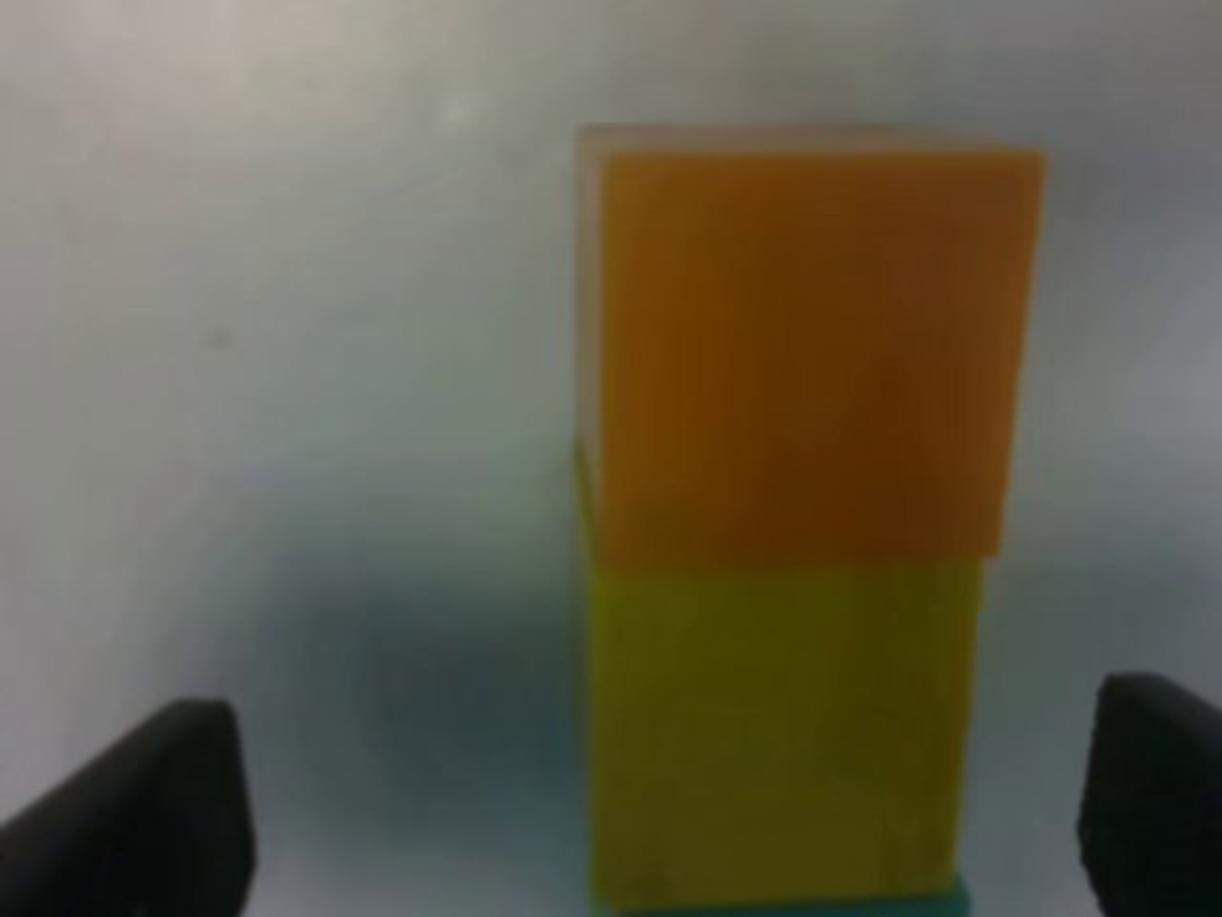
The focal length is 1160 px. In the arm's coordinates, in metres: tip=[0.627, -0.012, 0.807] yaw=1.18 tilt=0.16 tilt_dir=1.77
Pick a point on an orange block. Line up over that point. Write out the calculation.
Orange block: pixel (812, 342)
Spot straight below the gripper: (636, 742)
Gap right in the image ≈ 0.015 m
Gap up in the image ≈ 0.043 m
Image right, in the arm's axes = (cos(yaw), sin(yaw)) = (cos(1.18), sin(1.18)) = (0.381, 0.925)
Image up, in the arm's axes = (-sin(yaw), cos(yaw)) = (-0.925, 0.381)
Move = gap right * image right + gap up * image up = 0.015 * (0.381, 0.925) + 0.043 * (-0.925, 0.381) = (-0.034, 0.030) m
New position = tip + move = (0.627, -0.012) + (-0.034, 0.030) = (0.593, 0.018) m
Distance to move = sqrt((-0.034)^2 + 0.030^2) = 0.045 m
Lined up before the move (within 0.02 m)? 0.045 >= 0.02, so no
